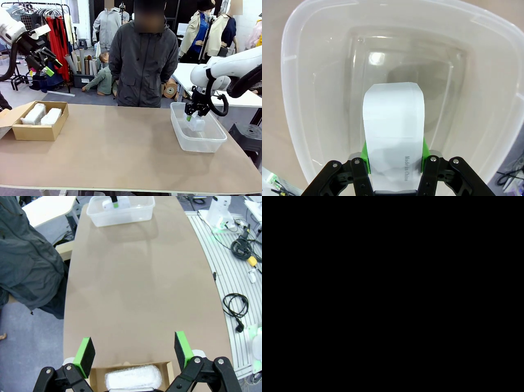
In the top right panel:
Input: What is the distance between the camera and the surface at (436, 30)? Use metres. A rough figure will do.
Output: 0.16 metres
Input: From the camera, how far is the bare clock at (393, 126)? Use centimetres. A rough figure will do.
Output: 10 centimetres
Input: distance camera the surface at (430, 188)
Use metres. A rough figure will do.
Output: 0.08 metres
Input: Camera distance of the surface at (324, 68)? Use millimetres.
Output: 206 millimetres
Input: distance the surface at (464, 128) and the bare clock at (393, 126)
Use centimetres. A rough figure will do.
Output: 15 centimetres
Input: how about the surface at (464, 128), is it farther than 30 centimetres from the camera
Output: no
